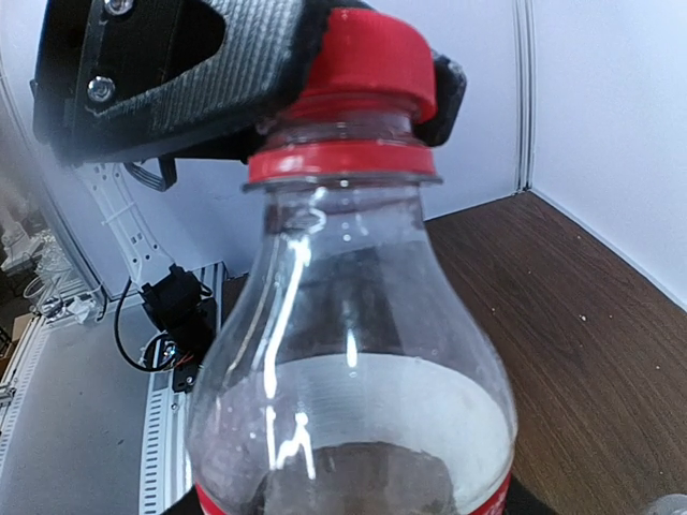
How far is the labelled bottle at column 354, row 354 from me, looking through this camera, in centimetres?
5.6 centimetres
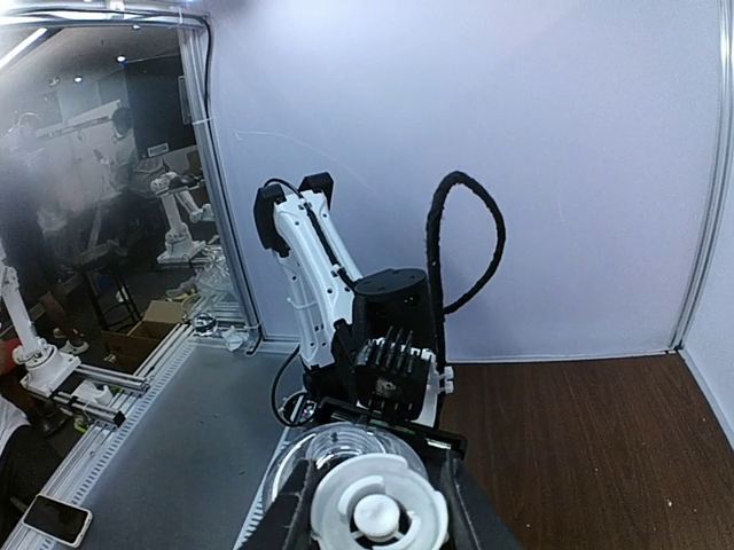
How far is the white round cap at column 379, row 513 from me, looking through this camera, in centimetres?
7.6 centimetres
